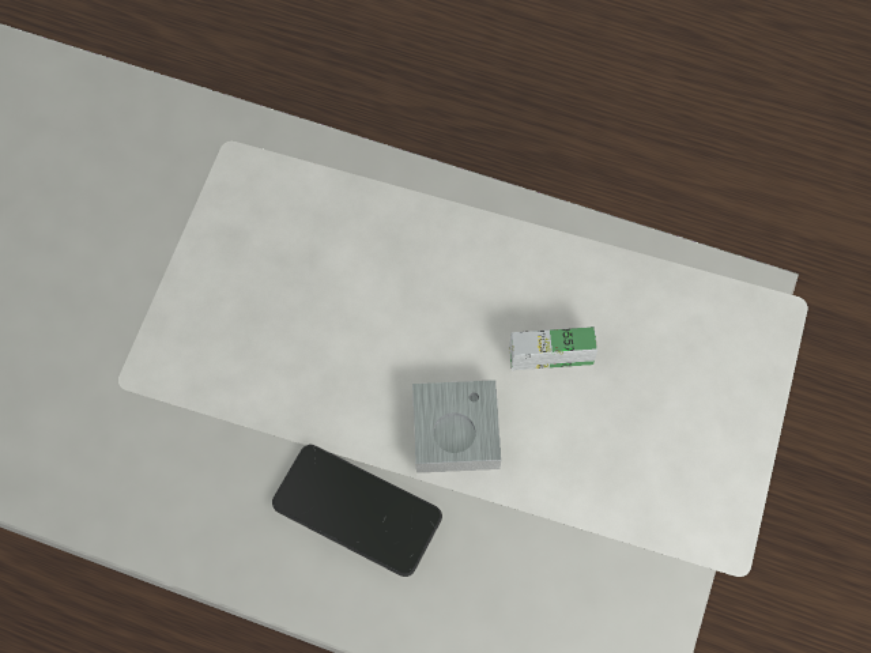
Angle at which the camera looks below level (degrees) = 67
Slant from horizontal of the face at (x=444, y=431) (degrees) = 1
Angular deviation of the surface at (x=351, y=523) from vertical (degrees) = 90
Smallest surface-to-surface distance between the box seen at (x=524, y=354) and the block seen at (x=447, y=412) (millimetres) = 26
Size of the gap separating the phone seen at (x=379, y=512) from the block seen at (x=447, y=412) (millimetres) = 21
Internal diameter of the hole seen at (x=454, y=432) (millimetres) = 39
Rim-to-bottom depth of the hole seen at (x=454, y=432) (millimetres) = 7
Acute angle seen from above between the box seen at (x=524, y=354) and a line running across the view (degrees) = 4
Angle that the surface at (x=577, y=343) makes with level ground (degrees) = 2
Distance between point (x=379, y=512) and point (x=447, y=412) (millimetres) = 111
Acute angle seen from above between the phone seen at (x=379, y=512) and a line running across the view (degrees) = 27
